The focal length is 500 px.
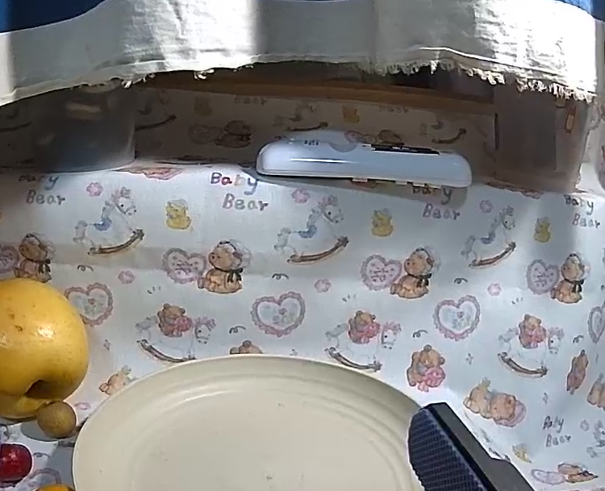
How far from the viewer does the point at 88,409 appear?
0.928 feet

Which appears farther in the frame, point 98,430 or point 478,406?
point 478,406

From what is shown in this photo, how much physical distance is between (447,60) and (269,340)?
0.709ft

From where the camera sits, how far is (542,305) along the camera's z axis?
34.4cm

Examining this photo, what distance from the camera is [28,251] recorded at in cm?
30.0

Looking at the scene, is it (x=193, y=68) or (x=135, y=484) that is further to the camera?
(x=193, y=68)

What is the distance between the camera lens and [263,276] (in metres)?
0.327

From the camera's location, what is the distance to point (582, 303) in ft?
1.124

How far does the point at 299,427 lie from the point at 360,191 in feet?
0.498

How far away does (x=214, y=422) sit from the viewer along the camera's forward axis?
27.8 cm

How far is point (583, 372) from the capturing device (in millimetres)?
344

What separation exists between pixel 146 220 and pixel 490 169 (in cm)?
27.4

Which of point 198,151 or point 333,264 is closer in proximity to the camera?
point 333,264

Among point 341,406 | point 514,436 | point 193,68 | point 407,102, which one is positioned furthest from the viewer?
point 407,102

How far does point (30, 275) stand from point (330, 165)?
218 millimetres

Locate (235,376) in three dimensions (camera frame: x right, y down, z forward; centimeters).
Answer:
(-4.3, 8.6, 31.5)

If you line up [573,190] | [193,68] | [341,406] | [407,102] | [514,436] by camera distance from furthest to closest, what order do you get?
[407,102] → [573,190] → [514,436] → [341,406] → [193,68]

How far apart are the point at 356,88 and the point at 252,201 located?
0.203 meters

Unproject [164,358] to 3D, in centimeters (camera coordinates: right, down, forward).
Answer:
(-9.5, 7.9, 33.0)

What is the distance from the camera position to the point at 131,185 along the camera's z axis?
30.1cm

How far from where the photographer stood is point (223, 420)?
0.923 feet

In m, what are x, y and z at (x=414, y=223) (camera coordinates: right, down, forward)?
(0.076, -0.015, 0.328)

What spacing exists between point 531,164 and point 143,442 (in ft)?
1.107
